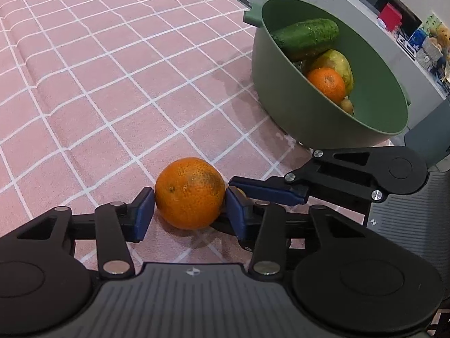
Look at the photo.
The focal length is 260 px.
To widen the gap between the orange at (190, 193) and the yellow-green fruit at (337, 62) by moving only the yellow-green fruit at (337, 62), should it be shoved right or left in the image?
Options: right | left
right
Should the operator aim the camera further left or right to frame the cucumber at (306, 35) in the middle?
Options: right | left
right
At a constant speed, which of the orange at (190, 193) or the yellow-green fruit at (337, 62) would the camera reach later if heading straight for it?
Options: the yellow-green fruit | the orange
the yellow-green fruit
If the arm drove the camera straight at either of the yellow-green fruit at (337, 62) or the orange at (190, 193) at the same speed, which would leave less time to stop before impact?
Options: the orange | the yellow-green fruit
the orange
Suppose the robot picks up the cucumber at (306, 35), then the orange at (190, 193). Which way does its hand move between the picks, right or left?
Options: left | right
left
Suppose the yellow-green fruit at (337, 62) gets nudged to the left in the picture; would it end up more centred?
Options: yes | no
yes
